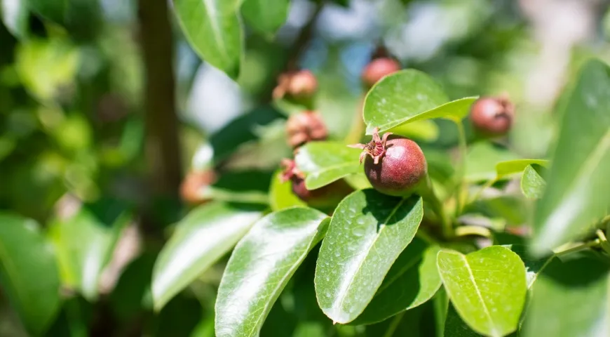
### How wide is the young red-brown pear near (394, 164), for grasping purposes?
approximately 0.7 in

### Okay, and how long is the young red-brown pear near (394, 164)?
approximately 1.1 in

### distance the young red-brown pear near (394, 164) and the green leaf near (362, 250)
approximately 1.1 in

